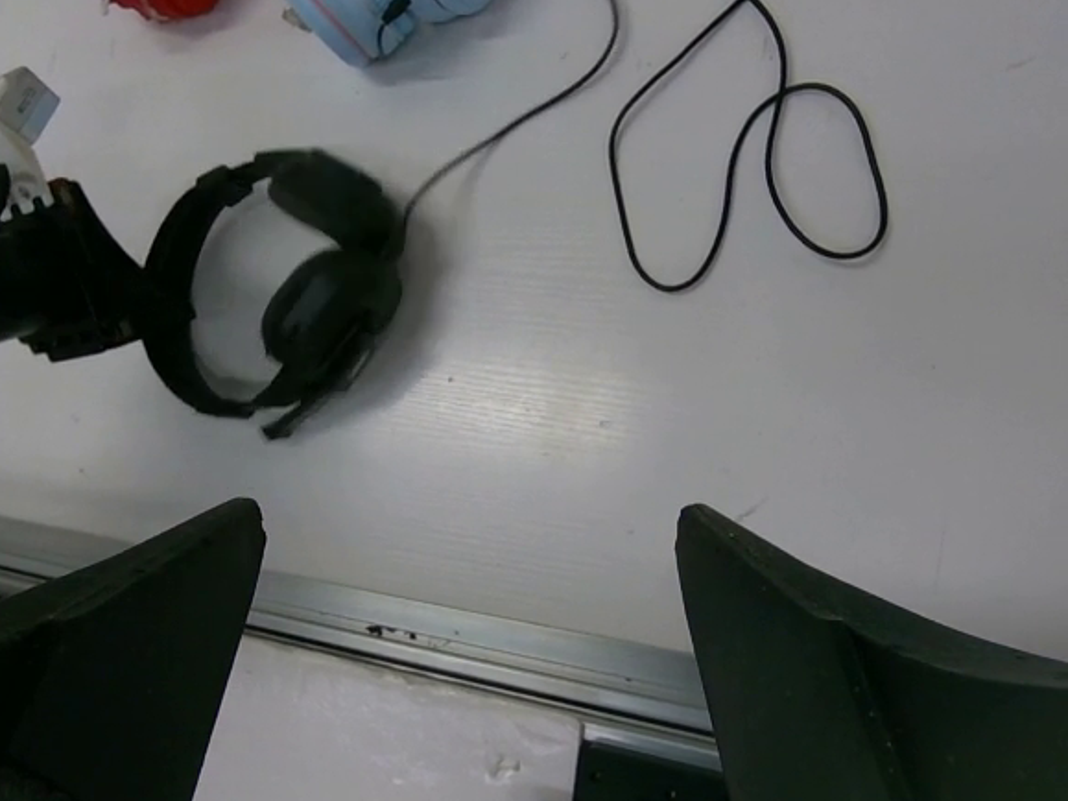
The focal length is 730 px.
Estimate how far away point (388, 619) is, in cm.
44.7
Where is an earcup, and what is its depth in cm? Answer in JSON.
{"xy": [340, 13], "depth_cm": 42.0}
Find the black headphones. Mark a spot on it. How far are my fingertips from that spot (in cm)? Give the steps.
Where the fingertips would meet: pixel (465, 516), depth ≈ 14.9 cm
Black headphones: pixel (323, 322), depth ≈ 40.5 cm
Forward = object depth − fingertip depth = 40.5 − 14.9 = 25.6 cm
Right of the fingertips ≈ -8.9 cm
Down from the fingertips ≈ -7.5 cm
Total distance = √(forward² + right² + down²) = √(25.6² + (-8.9)² + (-7.5)²) = 28.1 cm
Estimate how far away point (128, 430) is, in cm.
53.0
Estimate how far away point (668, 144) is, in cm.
41.3
